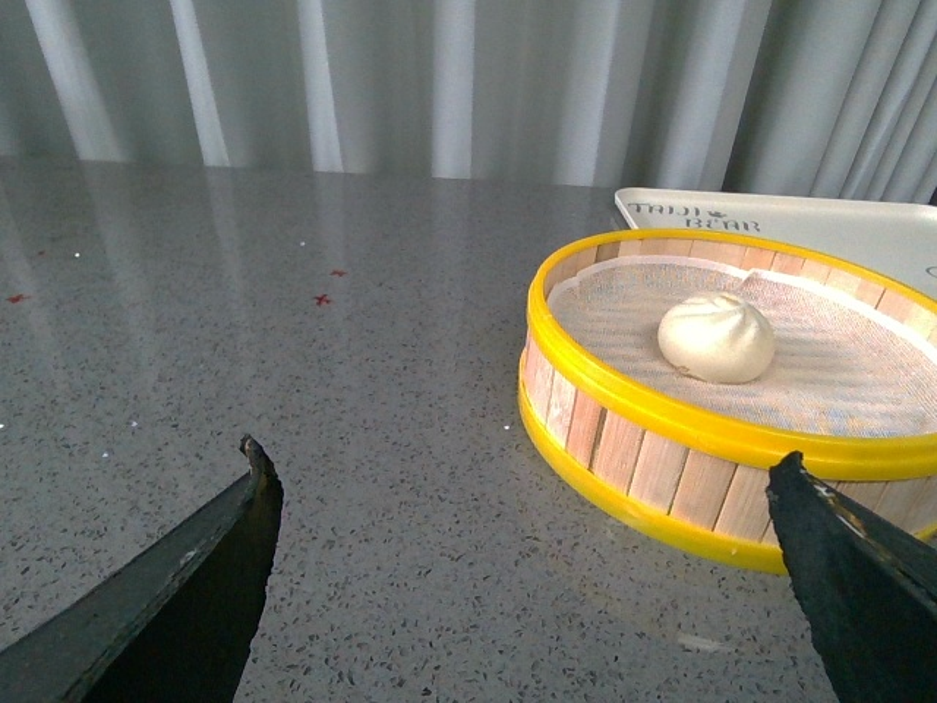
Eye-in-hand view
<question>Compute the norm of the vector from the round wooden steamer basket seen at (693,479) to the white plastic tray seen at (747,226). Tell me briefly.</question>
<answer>Around 19.8 inches.</answer>
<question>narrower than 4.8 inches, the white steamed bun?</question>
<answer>Yes.</answer>
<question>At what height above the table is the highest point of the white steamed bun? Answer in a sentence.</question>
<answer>It reaches 2.5 inches.</answer>
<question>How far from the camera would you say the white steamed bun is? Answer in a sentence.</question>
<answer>It's roughly 11.6 inches from the lens.</answer>
